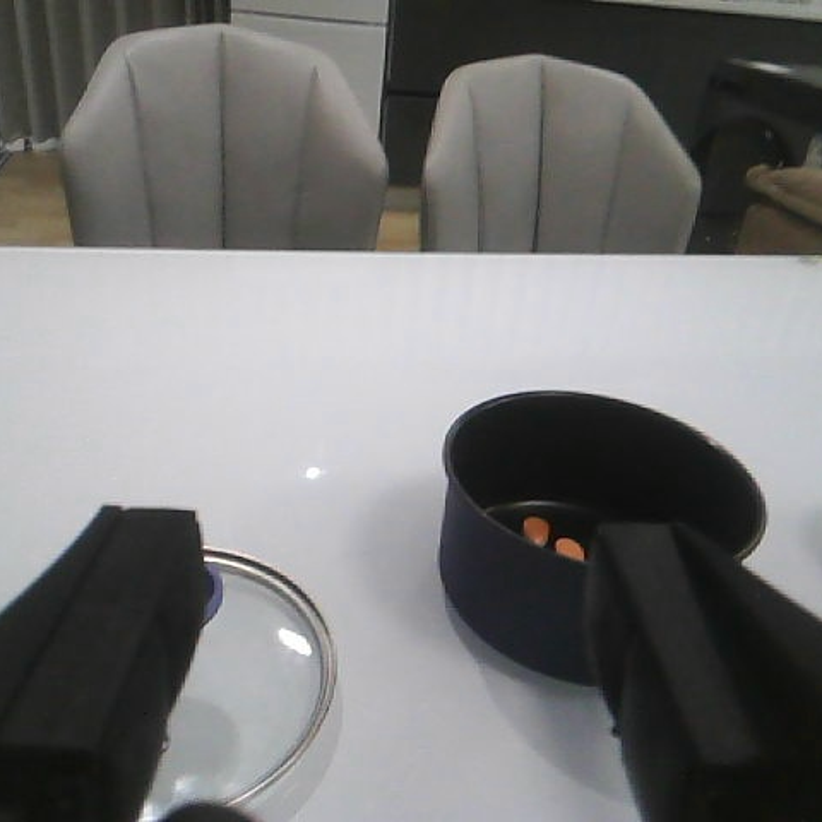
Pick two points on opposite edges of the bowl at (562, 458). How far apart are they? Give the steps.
True span ≈ 16.7 cm
Edge pixels: (456, 606), (680, 421)
Span in pixels = √((680 - 456)² + (606 - 421)²) = 291 px
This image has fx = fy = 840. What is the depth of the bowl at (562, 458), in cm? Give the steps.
Distance = focal length × true span / span in pixels = 840 × 16.7 / 291 = 48.2 cm
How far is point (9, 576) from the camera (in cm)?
46.8
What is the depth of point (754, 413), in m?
0.709
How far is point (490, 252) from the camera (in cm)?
133.8
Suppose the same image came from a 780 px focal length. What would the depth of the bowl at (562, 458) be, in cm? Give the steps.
Distance = focal length × true span / span in pixels = 780 × 16.7 / 291 = 44.8 cm
